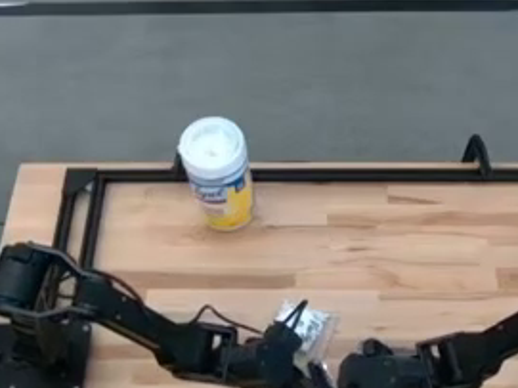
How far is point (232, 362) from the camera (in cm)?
84.5
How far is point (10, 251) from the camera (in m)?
0.69
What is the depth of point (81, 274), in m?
0.72
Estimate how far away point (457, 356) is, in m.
0.81
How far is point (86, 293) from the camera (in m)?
0.70
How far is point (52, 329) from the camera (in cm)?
90.7
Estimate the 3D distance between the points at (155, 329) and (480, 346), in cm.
41.9
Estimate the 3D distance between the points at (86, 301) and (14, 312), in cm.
7.7
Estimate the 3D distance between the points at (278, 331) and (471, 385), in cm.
30.3
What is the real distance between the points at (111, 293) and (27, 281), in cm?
9.2
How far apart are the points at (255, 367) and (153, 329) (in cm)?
14.6
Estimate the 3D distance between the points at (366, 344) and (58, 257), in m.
0.49
